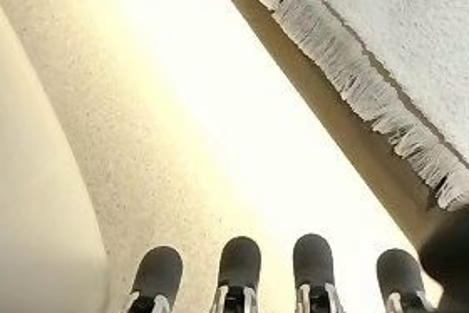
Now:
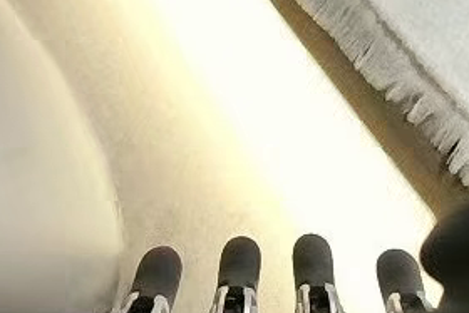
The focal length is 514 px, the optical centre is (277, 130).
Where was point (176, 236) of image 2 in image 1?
hidden
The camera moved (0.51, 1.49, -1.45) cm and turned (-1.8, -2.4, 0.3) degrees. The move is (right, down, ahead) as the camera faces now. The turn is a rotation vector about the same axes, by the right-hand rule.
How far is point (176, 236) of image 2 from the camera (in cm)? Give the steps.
Match in image 1: hidden, so can't triangulate
Depth by eye: about 58.1 cm
